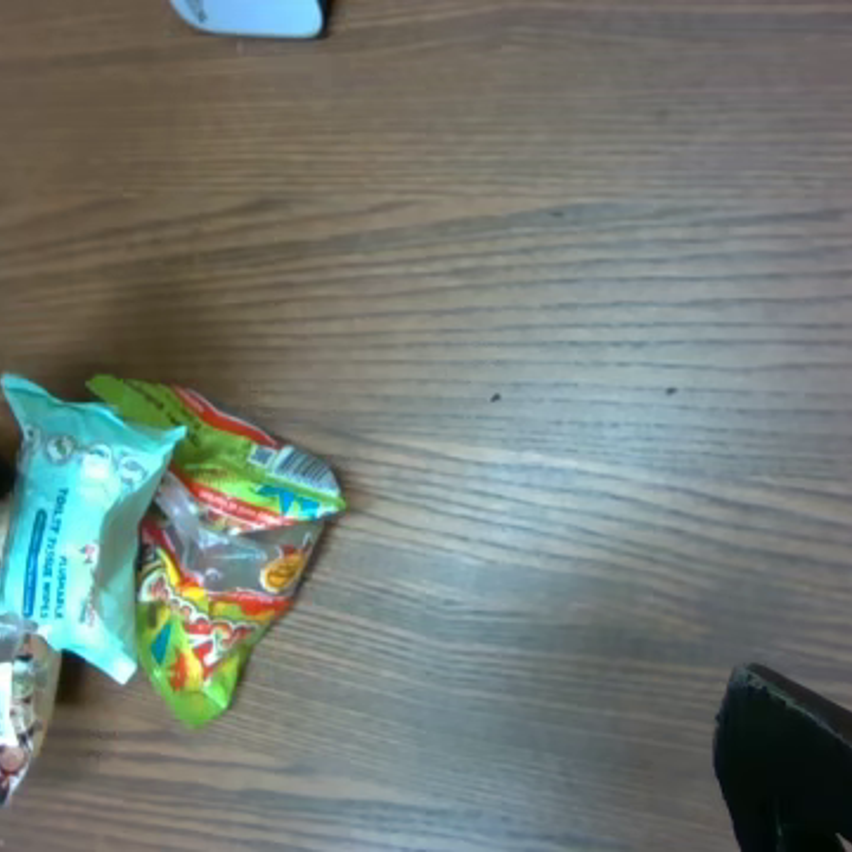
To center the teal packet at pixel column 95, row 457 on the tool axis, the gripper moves 4.1 inches to the left and 3.0 inches down.
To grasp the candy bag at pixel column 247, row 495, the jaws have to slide left.
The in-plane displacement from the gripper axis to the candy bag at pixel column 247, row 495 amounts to 1.8 inches to the left and 4.2 inches down.
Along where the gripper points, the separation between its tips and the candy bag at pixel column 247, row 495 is 9.2 inches.
